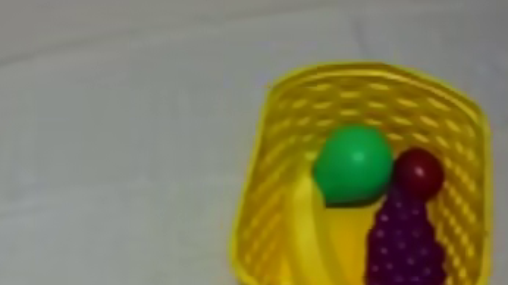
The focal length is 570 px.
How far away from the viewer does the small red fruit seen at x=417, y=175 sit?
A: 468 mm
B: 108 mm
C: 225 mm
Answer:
A: 468 mm
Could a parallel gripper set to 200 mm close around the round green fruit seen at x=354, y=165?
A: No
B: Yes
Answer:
B: Yes
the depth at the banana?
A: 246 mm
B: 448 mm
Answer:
B: 448 mm
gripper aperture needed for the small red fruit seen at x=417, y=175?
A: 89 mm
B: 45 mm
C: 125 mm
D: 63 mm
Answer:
B: 45 mm
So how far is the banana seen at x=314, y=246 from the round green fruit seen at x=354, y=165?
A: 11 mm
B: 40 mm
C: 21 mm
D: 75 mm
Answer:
D: 75 mm
